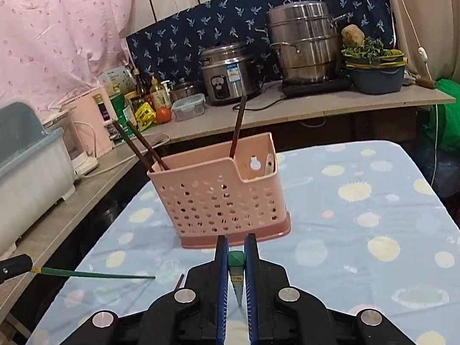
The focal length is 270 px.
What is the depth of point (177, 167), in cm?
42.5
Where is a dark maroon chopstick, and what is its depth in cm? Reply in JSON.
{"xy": [234, 143], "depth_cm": 38.9}
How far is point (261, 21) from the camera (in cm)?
115.8
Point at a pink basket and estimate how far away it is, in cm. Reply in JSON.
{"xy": [213, 195], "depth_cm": 37.2}
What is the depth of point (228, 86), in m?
1.082
